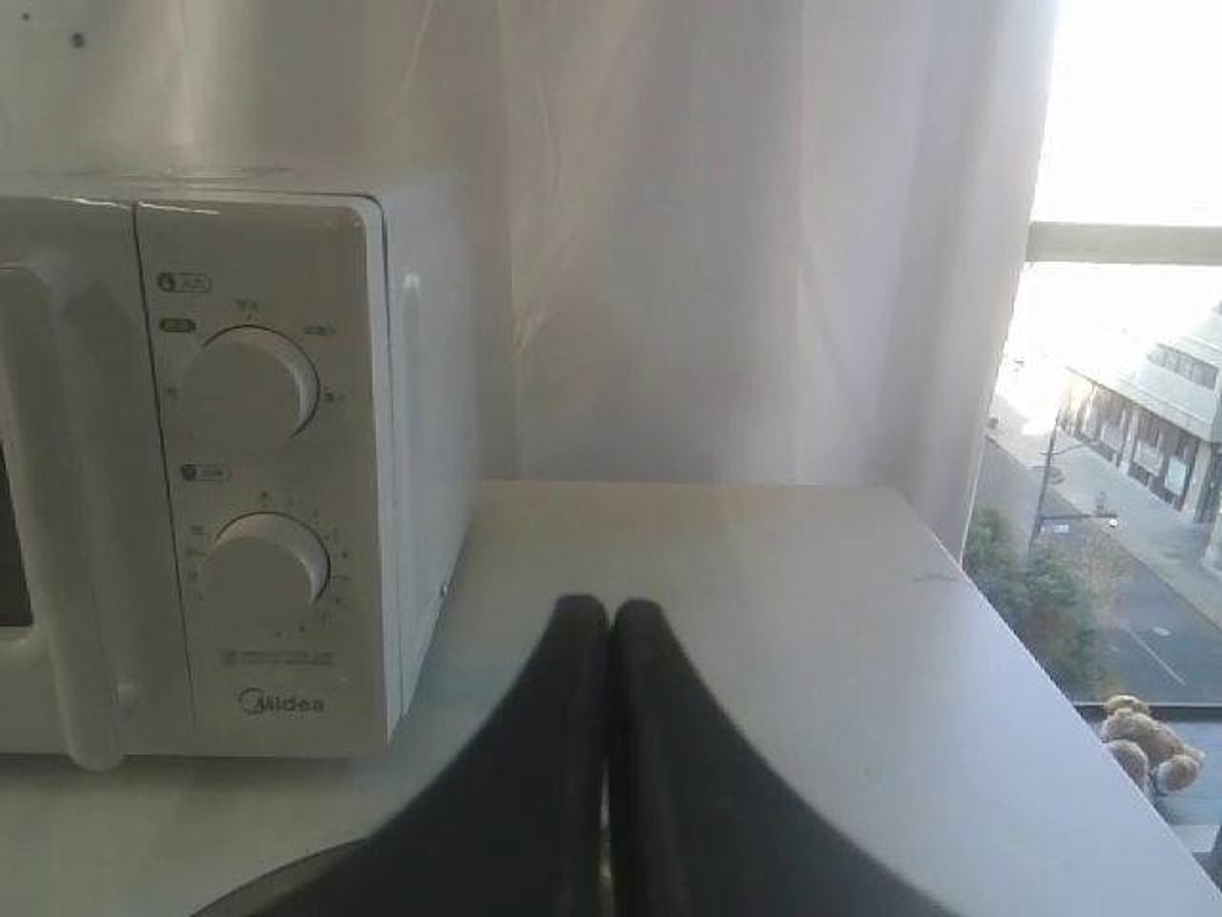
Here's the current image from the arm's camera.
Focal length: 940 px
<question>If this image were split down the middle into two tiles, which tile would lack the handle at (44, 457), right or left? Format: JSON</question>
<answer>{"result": "right"}</answer>
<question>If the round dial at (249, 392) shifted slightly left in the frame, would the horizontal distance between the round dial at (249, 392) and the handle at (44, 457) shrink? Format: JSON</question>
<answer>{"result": "yes"}</answer>
